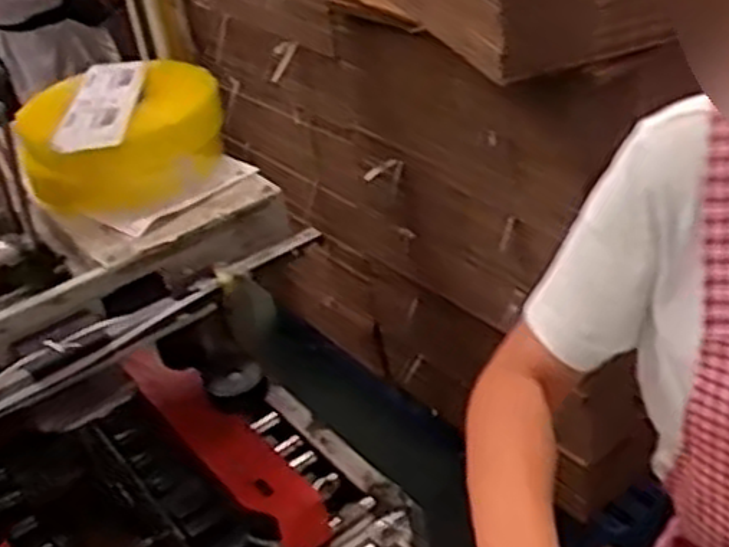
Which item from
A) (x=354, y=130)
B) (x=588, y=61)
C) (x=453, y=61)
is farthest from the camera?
(x=354, y=130)

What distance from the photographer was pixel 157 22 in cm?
162.7

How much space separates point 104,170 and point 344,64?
0.653 m

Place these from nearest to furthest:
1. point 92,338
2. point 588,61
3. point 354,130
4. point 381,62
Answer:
point 92,338, point 588,61, point 381,62, point 354,130

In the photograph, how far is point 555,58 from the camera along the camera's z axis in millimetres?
1280

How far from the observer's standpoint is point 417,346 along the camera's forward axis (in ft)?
6.671

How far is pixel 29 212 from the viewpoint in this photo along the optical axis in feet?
4.187

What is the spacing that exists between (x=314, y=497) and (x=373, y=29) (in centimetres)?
80.4

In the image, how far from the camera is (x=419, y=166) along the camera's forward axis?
1.773 m

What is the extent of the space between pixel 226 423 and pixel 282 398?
0.283 metres

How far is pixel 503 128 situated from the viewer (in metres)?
1.521

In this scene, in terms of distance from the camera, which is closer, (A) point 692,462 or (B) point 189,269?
(A) point 692,462

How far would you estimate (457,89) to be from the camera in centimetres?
150.4

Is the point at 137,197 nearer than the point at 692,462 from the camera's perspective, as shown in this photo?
No

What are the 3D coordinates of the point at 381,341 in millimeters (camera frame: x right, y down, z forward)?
(39, 151, 2164)

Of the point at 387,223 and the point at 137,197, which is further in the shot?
the point at 387,223

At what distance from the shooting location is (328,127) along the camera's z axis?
2.019 metres

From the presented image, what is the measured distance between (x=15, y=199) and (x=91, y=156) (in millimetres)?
150

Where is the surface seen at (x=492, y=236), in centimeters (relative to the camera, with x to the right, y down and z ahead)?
(23.0, -6.6, 173.5)

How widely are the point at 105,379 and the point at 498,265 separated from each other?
31.17 inches

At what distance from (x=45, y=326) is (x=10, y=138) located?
0.253 meters

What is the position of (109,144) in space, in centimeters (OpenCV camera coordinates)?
(-32.0, -16.3, 123.6)

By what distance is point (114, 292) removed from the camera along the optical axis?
1.192 meters
